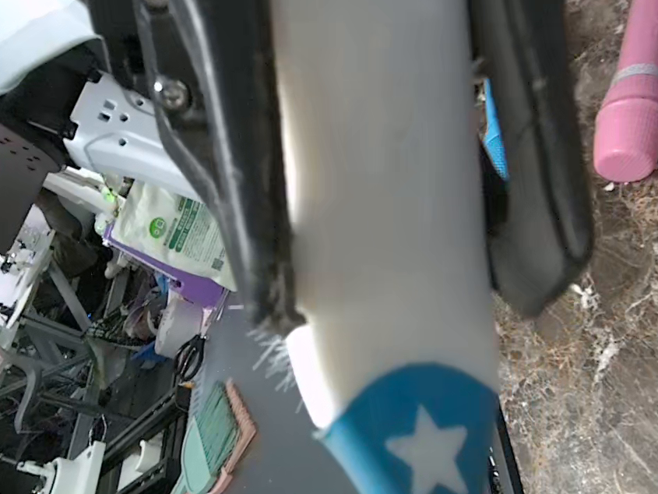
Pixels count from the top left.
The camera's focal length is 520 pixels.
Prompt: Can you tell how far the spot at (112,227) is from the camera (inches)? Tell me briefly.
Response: Looking through the camera, the spot at (112,227) is about 27.7 inches away.

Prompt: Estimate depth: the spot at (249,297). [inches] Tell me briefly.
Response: From where the picture was taken, the spot at (249,297) is about 3.1 inches away.

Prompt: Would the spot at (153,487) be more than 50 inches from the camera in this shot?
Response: No

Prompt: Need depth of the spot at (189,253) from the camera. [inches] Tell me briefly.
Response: From the viewpoint of this photo, the spot at (189,253) is 28.9 inches away.

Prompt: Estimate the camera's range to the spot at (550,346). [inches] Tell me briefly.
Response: The spot at (550,346) has a depth from the camera of 15.1 inches.

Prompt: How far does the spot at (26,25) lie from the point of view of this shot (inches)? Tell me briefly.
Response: The camera sees the spot at (26,25) at a depth of 11.1 inches.

